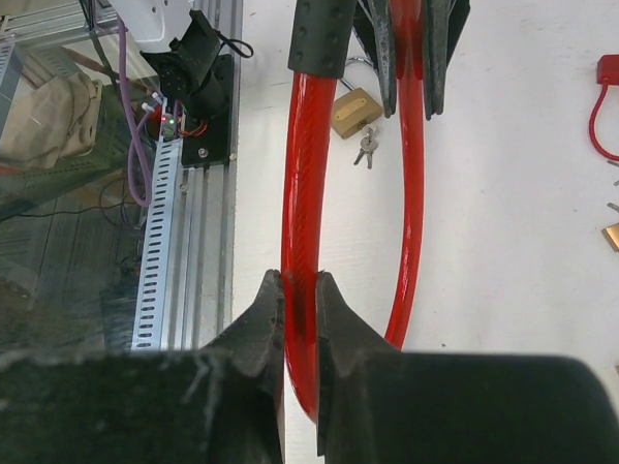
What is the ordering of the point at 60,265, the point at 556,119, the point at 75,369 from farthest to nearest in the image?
the point at 60,265, the point at 556,119, the point at 75,369

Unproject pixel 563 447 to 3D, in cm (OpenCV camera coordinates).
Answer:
(1.9, 1.6, 3.0)

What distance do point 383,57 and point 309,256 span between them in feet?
0.333

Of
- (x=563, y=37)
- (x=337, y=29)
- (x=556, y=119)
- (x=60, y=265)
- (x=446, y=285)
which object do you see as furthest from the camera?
(x=60, y=265)

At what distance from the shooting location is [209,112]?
566mm

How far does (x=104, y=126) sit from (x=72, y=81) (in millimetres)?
135

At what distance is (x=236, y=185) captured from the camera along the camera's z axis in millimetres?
541

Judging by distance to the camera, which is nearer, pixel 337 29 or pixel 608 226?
pixel 337 29

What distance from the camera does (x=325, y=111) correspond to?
11.8 centimetres

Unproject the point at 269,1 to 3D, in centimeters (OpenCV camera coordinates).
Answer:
(-6.8, -38.6, 66.9)

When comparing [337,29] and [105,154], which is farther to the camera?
[105,154]

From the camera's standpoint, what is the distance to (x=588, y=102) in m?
0.488

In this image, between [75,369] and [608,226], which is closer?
[75,369]

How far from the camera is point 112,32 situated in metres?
0.755

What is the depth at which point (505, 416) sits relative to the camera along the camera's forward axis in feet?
0.103

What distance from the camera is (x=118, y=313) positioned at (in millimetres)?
541

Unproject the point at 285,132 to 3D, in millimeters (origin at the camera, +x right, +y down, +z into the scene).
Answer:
(-33, -137, 557)

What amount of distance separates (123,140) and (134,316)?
603 millimetres

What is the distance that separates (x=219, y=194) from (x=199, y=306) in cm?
15.2

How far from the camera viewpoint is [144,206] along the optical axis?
0.560m

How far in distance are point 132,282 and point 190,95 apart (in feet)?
0.879

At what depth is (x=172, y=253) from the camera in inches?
20.50

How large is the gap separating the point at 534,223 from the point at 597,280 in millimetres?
82
